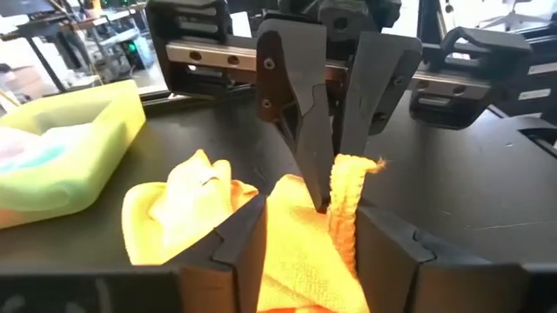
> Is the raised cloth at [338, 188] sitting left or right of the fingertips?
Right.
